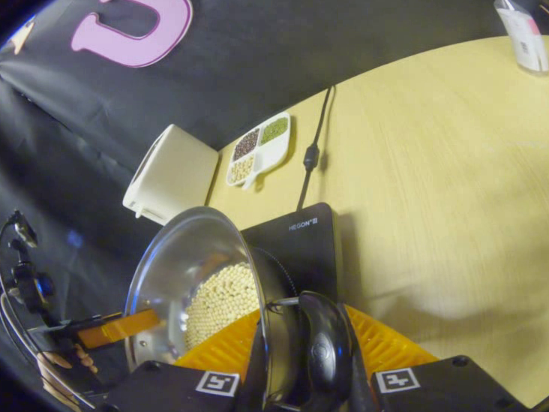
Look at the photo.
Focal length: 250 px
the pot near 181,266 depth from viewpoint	28.9 cm
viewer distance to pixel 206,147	52.4 cm
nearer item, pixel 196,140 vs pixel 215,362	pixel 215,362
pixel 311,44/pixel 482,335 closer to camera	pixel 482,335
